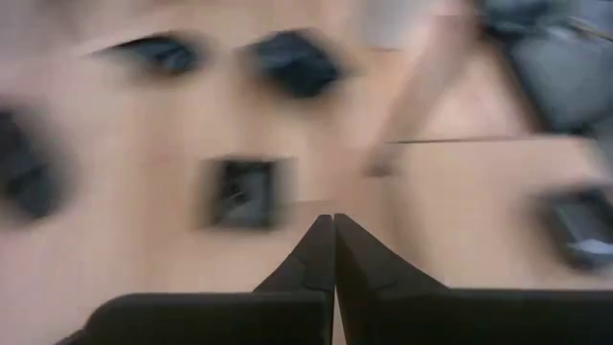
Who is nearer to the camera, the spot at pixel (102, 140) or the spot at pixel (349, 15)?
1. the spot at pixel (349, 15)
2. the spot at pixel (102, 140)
2
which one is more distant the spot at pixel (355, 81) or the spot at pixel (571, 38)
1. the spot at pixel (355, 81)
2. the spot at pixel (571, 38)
2
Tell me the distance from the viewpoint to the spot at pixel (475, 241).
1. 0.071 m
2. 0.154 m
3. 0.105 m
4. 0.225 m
4
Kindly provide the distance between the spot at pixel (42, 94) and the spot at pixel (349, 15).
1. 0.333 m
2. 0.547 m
1
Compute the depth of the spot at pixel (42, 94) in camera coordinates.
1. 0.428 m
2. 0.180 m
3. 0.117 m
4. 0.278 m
4
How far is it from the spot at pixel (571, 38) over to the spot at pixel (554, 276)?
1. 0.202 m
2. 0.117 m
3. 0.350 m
3
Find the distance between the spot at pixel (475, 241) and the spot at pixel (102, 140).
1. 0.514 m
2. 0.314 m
2
